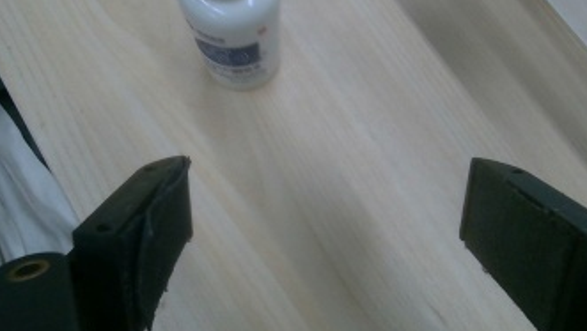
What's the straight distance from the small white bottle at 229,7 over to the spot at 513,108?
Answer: approx. 12.3 centimeters
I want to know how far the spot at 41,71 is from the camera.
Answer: approx. 15.2 centimeters
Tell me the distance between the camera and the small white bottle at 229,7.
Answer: approx. 10.7 centimeters
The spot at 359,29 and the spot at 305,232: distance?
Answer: approx. 8.8 centimeters
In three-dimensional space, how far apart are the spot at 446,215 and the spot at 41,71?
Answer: approx. 17.1 centimeters
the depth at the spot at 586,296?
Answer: approx. 6.8 centimeters
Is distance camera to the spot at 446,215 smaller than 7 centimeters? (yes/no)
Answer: no
